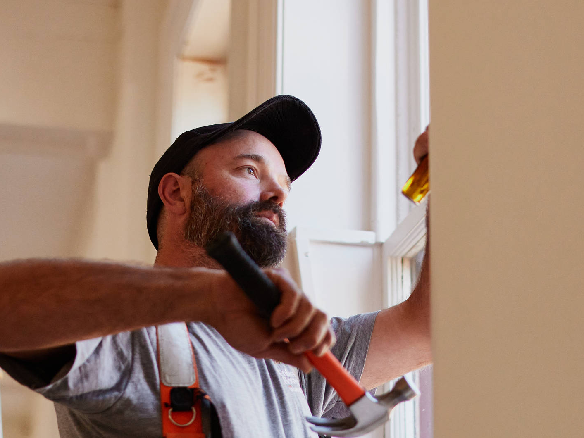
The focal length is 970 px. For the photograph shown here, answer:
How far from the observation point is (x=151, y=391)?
1.38 m

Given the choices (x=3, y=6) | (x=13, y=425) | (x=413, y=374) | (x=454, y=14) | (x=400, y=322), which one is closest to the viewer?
(x=454, y=14)

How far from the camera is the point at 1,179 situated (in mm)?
5323

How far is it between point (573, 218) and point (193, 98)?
10.4 feet

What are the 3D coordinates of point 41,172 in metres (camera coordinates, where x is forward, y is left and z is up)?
(5.22, 1.36, 0.25)

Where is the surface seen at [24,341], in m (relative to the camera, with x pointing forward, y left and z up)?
(1.06, 0.30, -0.14)

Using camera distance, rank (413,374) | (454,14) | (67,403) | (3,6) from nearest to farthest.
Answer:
(454,14)
(67,403)
(413,374)
(3,6)

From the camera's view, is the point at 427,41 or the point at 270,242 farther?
the point at 427,41

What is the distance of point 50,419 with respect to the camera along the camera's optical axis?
5.81m

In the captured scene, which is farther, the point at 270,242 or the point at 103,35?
the point at 103,35

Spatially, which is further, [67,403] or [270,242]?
[270,242]

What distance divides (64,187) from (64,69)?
3.43 feet

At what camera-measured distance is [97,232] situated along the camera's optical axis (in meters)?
5.00

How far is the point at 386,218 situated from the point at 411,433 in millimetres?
504

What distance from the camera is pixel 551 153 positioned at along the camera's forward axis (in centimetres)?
80

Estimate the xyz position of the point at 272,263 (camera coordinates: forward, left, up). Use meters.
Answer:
(1.68, 0.03, -0.08)

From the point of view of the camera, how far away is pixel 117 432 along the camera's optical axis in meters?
1.38

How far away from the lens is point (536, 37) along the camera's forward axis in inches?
32.8

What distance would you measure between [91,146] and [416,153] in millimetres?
3491

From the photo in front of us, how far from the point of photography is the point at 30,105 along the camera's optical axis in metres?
4.47

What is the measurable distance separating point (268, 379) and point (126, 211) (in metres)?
2.52

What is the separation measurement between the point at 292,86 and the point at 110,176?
2413 millimetres

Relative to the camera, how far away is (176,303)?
3.36ft
